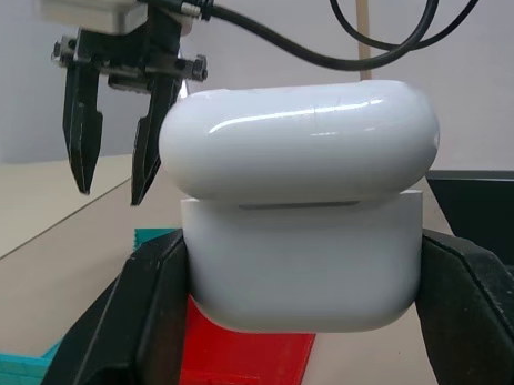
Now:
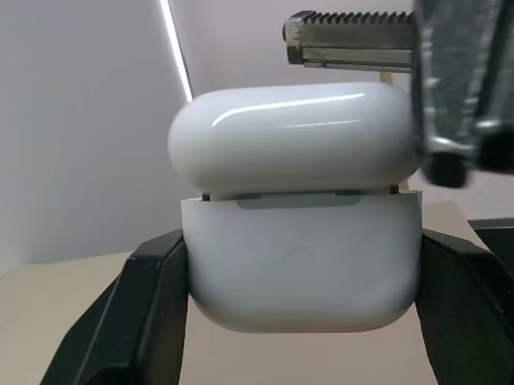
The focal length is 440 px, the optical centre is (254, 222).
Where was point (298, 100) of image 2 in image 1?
moved
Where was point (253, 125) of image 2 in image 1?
moved
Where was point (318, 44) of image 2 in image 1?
out of view
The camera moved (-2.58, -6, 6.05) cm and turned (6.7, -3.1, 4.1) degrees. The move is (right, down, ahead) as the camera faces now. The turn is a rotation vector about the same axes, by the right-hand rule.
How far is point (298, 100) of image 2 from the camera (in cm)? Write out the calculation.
In image 1: it moved, so can't triangulate
Depth ~ 7.6 cm
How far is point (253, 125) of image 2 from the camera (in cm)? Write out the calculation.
In image 1: it moved, so can't triangulate
Depth ~ 7.5 cm
